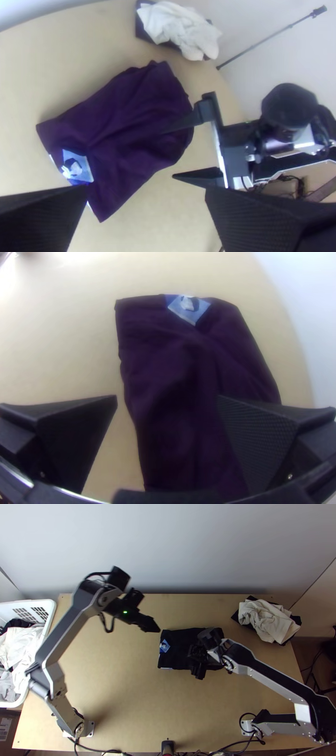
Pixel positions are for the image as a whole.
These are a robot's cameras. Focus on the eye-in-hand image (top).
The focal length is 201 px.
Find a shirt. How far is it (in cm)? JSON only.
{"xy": [125, 124], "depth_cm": 34.4}
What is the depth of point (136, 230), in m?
0.365
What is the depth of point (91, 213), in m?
0.330
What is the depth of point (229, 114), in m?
0.649
